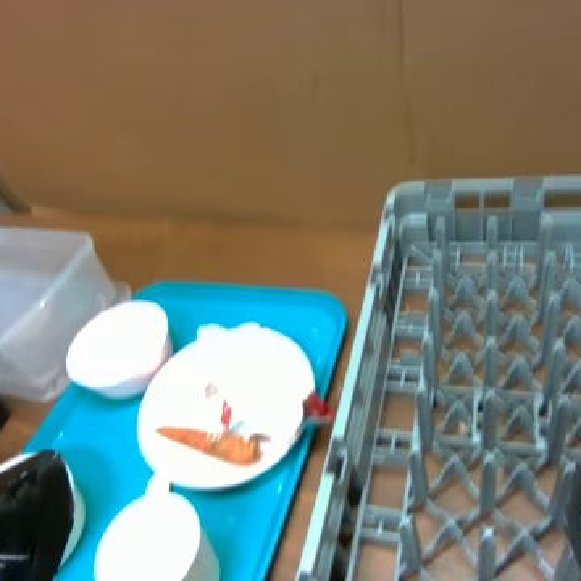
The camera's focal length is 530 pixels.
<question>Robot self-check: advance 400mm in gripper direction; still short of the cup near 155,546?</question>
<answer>No</answer>
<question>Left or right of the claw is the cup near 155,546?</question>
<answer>Left</answer>
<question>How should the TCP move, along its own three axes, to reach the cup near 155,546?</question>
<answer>Left: 122mm, down: 264mm and forward: 199mm</answer>
